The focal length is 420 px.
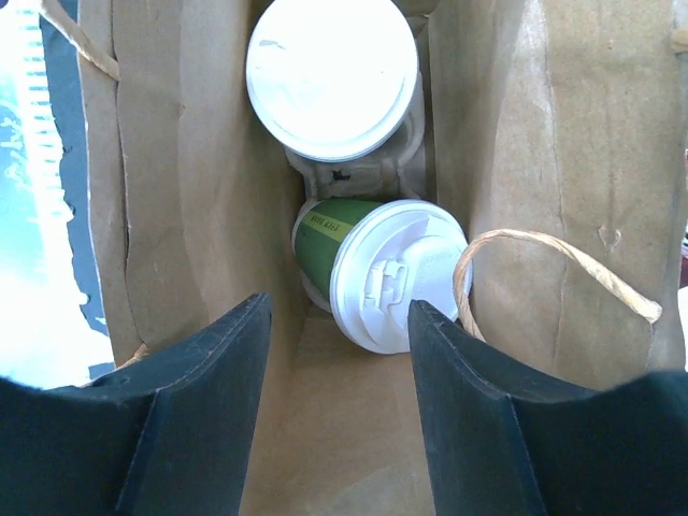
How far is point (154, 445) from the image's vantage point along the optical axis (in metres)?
0.06

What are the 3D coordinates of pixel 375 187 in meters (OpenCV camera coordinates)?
(0.023, -0.052, 0.316)

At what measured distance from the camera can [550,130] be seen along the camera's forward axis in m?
0.14

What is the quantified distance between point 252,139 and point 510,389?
0.19 metres

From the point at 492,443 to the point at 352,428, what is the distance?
0.418 feet

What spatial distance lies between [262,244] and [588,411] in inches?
7.96

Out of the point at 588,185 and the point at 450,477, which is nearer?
the point at 450,477

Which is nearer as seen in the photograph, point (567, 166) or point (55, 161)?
point (567, 166)

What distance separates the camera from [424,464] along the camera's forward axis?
0.15 meters

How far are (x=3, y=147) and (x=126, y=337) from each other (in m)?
0.34

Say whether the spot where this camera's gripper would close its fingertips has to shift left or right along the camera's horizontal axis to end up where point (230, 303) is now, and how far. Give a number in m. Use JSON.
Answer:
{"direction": "left", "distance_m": 0.046}

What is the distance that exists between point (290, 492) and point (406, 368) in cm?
9.7

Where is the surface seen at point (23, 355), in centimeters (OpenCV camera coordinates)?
(-29.6, 9.0, 38.2)

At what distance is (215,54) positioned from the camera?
16.4 centimetres

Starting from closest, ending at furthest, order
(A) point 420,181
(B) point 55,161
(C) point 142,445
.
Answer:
(C) point 142,445 → (A) point 420,181 → (B) point 55,161

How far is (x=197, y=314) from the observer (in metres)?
0.15

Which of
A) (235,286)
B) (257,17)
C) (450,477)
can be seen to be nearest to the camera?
(450,477)

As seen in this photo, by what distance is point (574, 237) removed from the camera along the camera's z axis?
13.9 centimetres

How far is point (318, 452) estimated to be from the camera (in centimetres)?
16.9

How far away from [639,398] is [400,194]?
28.4 centimetres

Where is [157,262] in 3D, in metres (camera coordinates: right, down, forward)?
(-0.057, 0.002, 0.128)

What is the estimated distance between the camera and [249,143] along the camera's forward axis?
8.62 inches

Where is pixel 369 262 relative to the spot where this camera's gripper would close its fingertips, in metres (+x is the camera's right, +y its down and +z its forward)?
(0.015, -0.015, 0.065)

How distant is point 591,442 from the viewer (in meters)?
0.05

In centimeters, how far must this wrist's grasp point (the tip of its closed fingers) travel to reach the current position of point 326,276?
10.2

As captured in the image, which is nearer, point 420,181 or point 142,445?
point 142,445

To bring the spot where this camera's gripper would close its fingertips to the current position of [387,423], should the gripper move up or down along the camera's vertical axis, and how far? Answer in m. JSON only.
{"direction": "down", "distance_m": 0.055}
